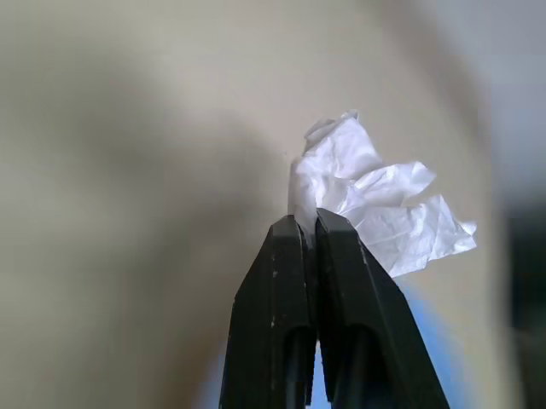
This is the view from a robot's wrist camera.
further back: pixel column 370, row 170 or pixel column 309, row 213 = Pixel column 370, row 170
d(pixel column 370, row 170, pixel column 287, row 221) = 2 inches
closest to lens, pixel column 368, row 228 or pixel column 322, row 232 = Pixel column 322, row 232
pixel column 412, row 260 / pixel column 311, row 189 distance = 2 inches
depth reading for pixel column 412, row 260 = 4 inches
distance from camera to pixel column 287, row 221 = 3 inches
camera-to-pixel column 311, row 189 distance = 4 inches
